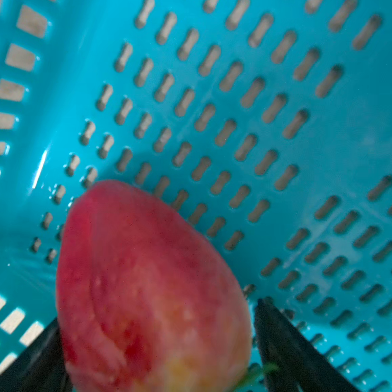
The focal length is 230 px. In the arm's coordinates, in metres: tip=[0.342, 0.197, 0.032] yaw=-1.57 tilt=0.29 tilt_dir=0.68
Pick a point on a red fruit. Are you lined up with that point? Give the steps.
Red fruit: pixel (147, 267)
Spot straight below the gripper: (172, 293)
Gap right in the picture ≈ -0.002 m
Gap up in the picture ≈ 0.034 m
Picture right, in the arm's axes = (cos(yaw), sin(yaw)) = (cos(-1.57), sin(-1.57)) = (0.001, -1.000)
Picture up, in the arm's axes = (-sin(yaw), cos(yaw)) = (1.000, 0.001)
Move = gap right × picture right + gap up × picture up = -0.002 × (0.001, -1.000) + 0.034 × (1.000, 0.001) = (0.034, 0.002) m
Target = tip + move = (0.342, 0.197) + (0.034, 0.002) = (0.376, 0.199) m
Length of the move = √(0.034² + 0.002²) = 0.034 m
Lined up (within 0.02 m)? 0.034 ≥ 0.02, so no
